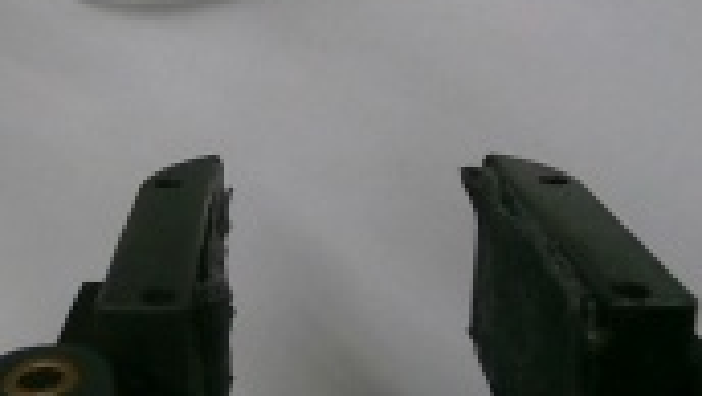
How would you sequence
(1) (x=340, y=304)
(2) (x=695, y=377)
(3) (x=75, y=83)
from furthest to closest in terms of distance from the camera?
(3) (x=75, y=83) → (1) (x=340, y=304) → (2) (x=695, y=377)

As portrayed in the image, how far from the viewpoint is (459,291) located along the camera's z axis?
0.139m

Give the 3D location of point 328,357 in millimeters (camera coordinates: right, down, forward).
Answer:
(-4, 24, 135)

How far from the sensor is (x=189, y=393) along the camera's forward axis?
7.1cm

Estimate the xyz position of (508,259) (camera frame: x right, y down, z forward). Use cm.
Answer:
(1.5, 0.6, 9.0)

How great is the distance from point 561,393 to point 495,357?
0.059ft

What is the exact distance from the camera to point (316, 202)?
0.147 metres

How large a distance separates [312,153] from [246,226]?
17 millimetres

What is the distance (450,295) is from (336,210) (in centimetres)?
2.3

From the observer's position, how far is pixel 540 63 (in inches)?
6.25

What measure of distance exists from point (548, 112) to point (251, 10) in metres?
0.058

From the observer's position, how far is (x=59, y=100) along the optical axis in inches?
6.27

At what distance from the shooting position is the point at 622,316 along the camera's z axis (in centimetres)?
7.1

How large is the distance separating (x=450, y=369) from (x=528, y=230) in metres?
0.052

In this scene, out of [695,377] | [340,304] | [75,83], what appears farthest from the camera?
[75,83]

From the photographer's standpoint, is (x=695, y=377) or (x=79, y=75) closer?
(x=695, y=377)

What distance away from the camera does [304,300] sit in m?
0.139

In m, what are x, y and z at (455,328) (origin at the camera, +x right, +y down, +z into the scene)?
(0.015, 0.020, 0.136)

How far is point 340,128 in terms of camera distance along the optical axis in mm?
154

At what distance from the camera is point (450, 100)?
156 millimetres

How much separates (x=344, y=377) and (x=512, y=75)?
61 millimetres

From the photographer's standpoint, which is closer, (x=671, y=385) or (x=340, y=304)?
(x=671, y=385)

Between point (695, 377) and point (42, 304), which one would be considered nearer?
point (695, 377)
